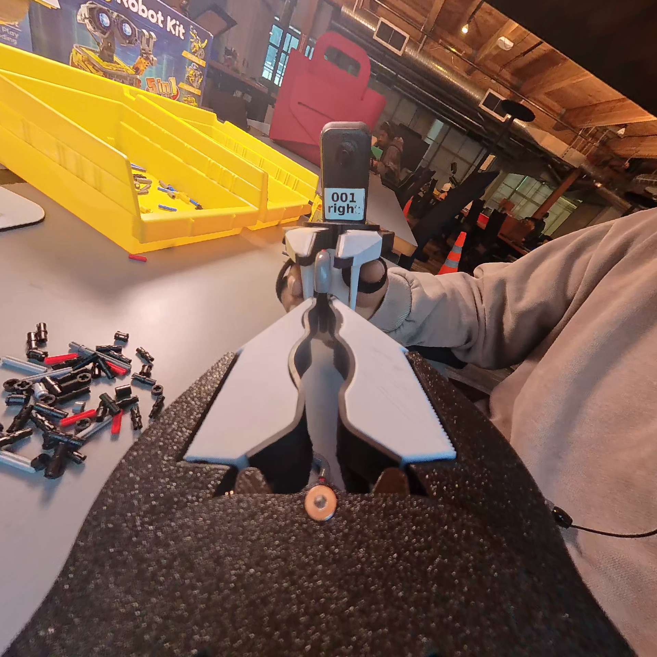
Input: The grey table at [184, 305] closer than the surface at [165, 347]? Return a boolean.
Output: false
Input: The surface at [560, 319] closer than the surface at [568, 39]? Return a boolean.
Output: true
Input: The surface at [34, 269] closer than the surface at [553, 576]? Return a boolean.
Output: false
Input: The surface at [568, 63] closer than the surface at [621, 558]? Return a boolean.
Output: false
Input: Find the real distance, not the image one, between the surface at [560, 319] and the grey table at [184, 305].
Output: 420 mm
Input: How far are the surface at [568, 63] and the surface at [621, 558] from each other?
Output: 6320 mm
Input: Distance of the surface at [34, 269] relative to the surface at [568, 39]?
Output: 4663 mm
